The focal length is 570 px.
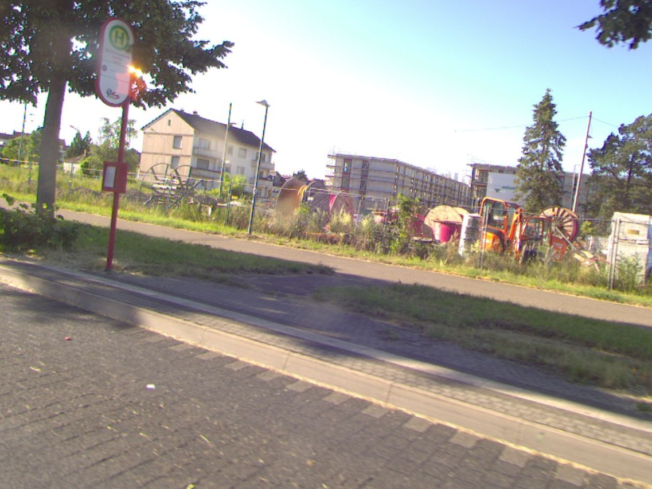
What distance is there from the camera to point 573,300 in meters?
13.1

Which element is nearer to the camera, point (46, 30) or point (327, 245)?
point (46, 30)

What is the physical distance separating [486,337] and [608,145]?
7027cm

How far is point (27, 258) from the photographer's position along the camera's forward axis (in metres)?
8.96

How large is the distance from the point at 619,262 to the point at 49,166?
13.5 m

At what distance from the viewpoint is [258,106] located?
63.8ft

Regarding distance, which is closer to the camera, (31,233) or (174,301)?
(174,301)

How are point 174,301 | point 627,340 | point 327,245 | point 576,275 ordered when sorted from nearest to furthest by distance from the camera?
1. point 174,301
2. point 627,340
3. point 576,275
4. point 327,245

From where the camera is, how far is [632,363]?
6894 mm

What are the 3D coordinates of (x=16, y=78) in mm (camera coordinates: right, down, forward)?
(-5659, -2932, 10564)

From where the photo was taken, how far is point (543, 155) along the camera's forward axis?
227ft

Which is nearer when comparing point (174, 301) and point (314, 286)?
point (174, 301)

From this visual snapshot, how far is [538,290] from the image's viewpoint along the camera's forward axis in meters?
14.1

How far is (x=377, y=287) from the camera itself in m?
10.8

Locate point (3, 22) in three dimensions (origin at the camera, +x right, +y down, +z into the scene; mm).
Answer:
(-5441, -3632, 9717)

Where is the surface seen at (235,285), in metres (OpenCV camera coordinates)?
(-1.36, 0.60, 8.71)

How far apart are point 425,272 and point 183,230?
9.82 metres

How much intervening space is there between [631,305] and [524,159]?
63.4 meters

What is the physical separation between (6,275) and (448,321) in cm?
577

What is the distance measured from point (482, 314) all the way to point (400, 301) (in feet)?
4.25

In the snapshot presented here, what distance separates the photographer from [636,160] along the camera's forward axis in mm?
63976

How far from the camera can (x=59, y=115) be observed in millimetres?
9634

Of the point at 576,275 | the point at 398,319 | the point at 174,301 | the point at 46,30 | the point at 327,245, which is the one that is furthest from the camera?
the point at 327,245
